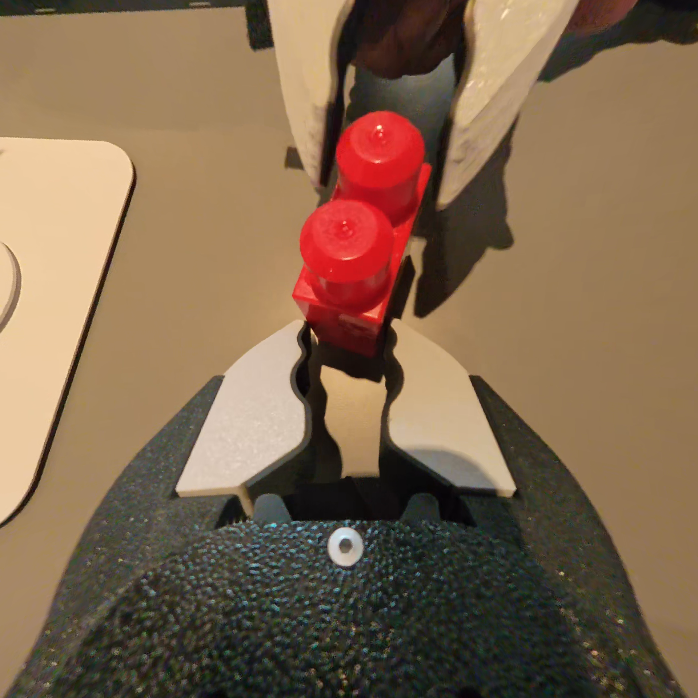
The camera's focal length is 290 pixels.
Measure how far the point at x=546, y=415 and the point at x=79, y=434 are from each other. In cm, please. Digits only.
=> 22.8
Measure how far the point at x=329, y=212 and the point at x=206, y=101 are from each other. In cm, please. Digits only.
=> 19.3
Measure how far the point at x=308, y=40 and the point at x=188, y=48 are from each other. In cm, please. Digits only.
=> 21.1
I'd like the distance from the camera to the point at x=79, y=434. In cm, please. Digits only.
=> 14.7
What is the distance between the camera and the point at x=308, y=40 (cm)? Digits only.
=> 7.8
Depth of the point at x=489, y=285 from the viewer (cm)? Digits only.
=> 15.4
